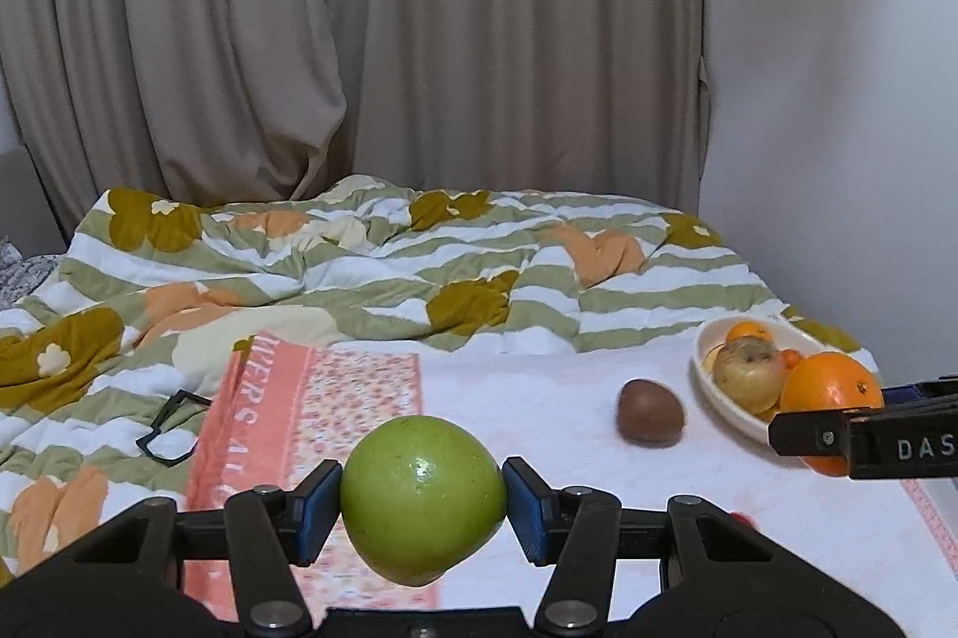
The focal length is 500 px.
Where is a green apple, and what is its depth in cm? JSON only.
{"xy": [423, 497], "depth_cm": 12.5}
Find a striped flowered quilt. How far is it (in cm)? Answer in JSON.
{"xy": [356, 266], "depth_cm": 99.1}
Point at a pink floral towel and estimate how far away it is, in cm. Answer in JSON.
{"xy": [315, 413], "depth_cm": 44.0}
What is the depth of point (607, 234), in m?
1.07
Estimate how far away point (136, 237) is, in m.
0.97
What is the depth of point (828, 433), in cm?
14.3
